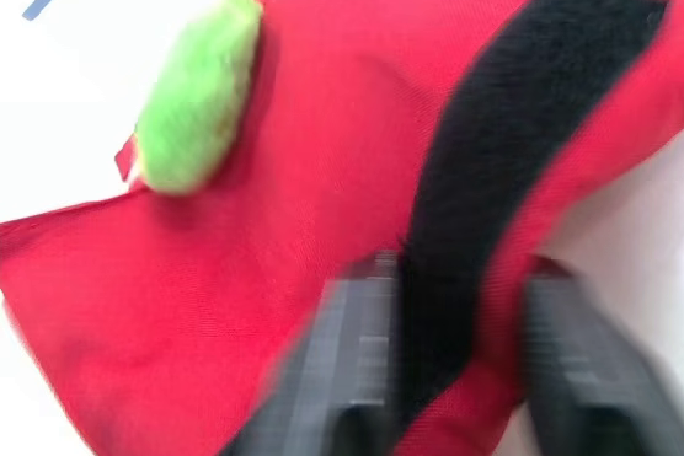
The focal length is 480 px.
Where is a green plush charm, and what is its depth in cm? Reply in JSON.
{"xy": [187, 123], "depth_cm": 13.5}
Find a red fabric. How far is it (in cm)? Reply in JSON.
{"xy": [149, 322], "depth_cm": 13.0}
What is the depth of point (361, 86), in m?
0.11
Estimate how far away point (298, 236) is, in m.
0.11
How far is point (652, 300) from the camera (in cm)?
9.7
